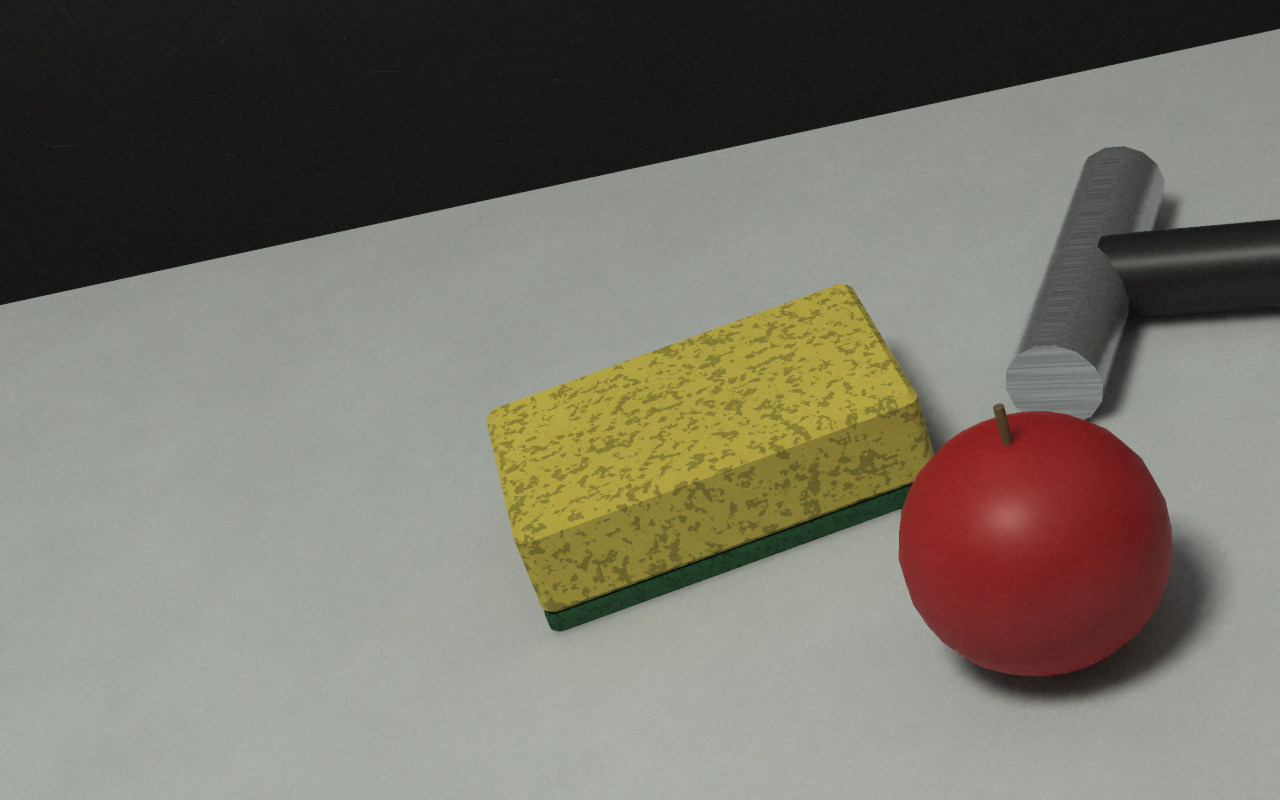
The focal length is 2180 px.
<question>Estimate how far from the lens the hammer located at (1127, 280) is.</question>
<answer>Roughly 0.62 m from the viewpoint.</answer>
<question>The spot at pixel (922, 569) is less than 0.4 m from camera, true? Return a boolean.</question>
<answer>False</answer>
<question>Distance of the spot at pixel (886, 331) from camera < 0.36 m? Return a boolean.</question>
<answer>False</answer>
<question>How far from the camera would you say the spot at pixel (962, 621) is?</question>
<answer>0.49 m, roughly.</answer>
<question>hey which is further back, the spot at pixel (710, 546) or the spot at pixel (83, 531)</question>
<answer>The spot at pixel (83, 531) is more distant.</answer>
